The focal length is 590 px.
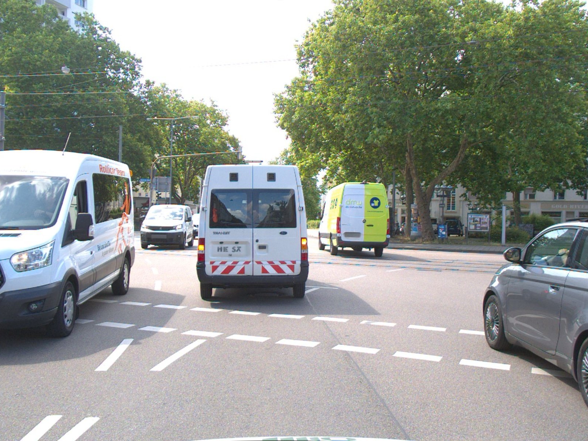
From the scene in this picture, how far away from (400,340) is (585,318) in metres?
2.59

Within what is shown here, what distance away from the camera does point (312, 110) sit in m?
39.5

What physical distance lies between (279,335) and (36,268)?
3089 millimetres

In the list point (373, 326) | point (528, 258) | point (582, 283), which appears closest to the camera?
point (582, 283)

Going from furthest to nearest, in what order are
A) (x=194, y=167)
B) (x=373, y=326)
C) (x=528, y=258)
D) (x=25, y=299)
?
(x=194, y=167) → (x=373, y=326) → (x=25, y=299) → (x=528, y=258)

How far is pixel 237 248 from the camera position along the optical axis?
10022 mm

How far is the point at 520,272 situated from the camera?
21.1ft

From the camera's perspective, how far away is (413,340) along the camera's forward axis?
729 cm

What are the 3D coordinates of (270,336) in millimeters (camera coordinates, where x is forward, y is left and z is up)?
(7437, 297, -1388)

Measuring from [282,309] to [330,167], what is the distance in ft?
181

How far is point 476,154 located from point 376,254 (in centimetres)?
2853

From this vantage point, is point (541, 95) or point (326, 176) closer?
point (541, 95)

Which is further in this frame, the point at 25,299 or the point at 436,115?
the point at 436,115

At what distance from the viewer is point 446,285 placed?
42.9 ft

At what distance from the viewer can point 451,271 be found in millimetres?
16488

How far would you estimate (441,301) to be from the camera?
10848 mm

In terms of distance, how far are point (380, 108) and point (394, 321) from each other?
29804 millimetres

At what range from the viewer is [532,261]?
631cm

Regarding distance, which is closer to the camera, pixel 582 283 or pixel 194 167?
pixel 582 283

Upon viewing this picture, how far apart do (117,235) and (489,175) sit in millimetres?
41082

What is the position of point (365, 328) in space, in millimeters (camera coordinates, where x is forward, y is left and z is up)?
(8001, -964, -1377)

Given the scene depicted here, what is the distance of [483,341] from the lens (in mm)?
7344

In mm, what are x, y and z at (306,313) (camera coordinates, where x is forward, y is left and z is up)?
(9452, -201, -1413)
